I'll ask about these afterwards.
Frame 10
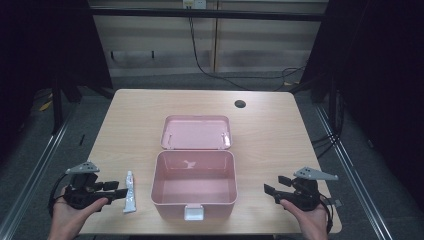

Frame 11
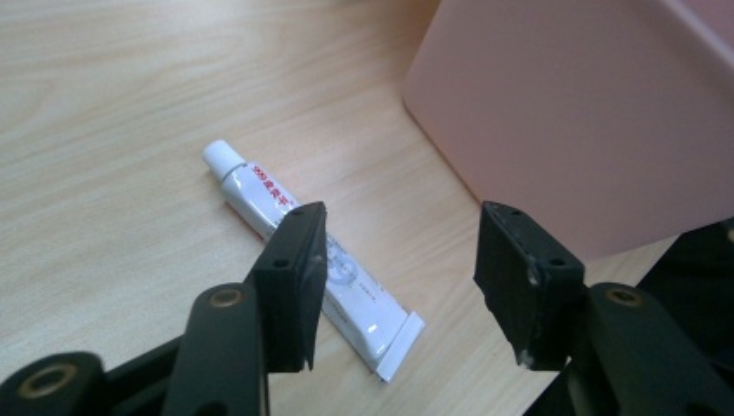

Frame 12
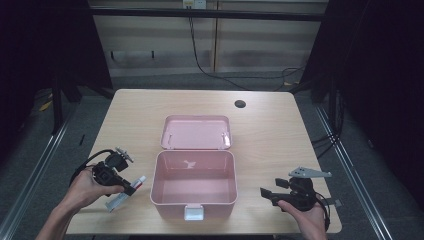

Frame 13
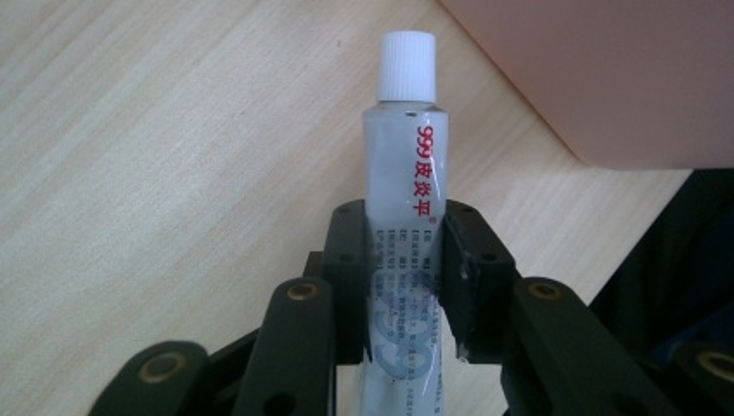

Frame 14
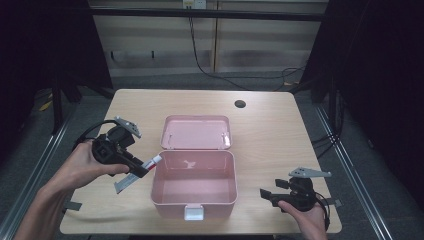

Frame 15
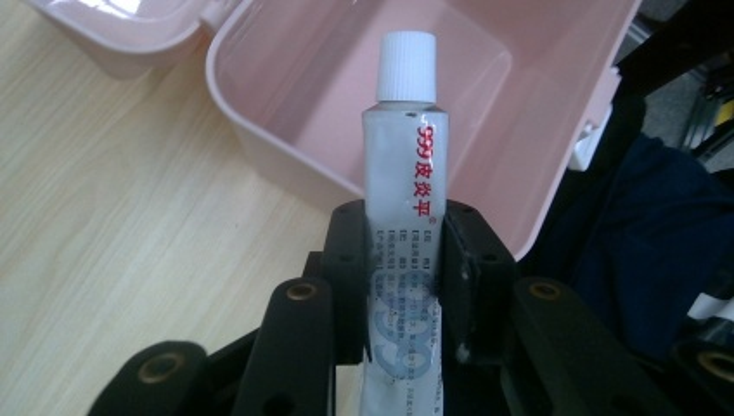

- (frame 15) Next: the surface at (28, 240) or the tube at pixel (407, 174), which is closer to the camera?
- The tube at pixel (407, 174).
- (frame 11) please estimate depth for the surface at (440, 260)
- Roughly 7.9 in.
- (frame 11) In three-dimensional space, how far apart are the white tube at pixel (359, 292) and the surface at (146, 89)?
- Somewhere around 5.9 in.
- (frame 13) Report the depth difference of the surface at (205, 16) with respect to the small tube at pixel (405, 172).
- 1.7 in.
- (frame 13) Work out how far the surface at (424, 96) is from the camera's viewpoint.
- I'd estimate 3.5 in.
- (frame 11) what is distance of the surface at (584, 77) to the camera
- Somewhere near 5.5 in.
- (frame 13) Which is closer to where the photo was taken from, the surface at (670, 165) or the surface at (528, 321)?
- The closer one is the surface at (528, 321).
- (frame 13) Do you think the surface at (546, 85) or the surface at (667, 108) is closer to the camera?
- The surface at (667, 108) is the nearer one.
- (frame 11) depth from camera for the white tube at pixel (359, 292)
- Roughly 6.6 in.
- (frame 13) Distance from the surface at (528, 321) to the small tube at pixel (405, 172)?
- Just about 1.7 in.
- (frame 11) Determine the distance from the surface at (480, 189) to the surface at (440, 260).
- Around 1.9 in.
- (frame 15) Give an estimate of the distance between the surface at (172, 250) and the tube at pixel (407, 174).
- ~8.5 in
